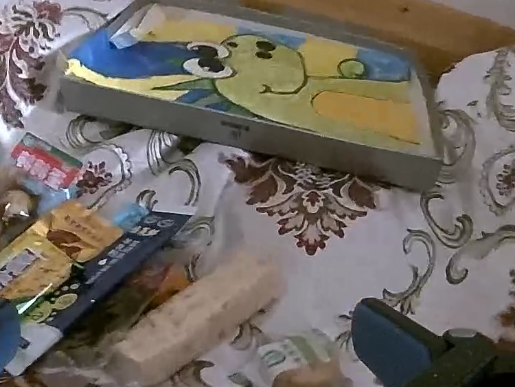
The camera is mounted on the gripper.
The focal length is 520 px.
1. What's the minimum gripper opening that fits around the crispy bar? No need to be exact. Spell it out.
four centimetres
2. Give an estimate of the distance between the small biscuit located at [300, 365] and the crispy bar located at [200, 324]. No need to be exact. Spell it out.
seven centimetres
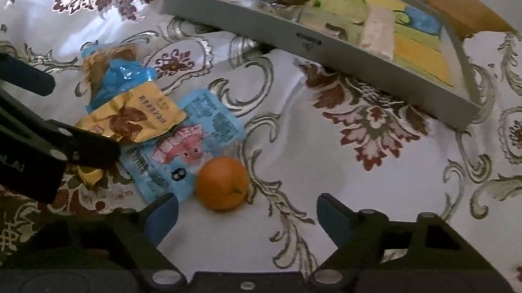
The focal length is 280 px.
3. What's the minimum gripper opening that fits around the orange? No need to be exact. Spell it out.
four centimetres
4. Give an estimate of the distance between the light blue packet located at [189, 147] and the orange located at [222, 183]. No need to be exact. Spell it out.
four centimetres
